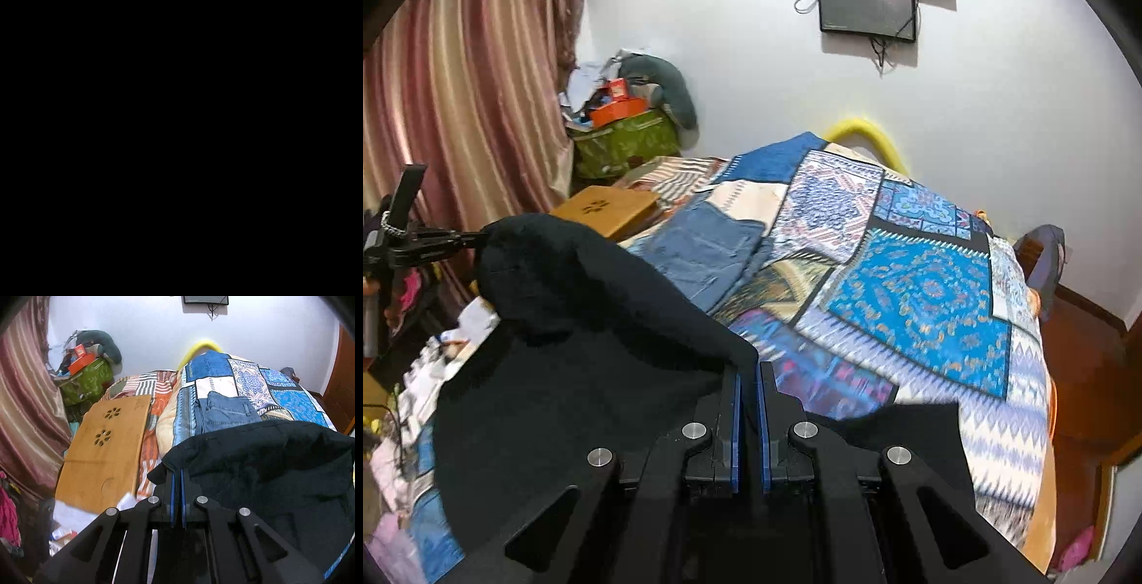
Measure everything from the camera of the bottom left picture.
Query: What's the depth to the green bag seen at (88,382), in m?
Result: It's about 0.933 meters away.
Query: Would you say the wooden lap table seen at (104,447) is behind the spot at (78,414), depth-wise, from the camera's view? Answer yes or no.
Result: No.
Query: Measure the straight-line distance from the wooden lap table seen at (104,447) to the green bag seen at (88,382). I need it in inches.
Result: They're about 35.5 inches apart.
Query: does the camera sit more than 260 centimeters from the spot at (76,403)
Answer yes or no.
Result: No.
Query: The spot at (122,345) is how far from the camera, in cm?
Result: Around 108.1 centimeters.
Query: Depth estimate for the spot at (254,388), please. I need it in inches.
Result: It's 18.6 inches away.
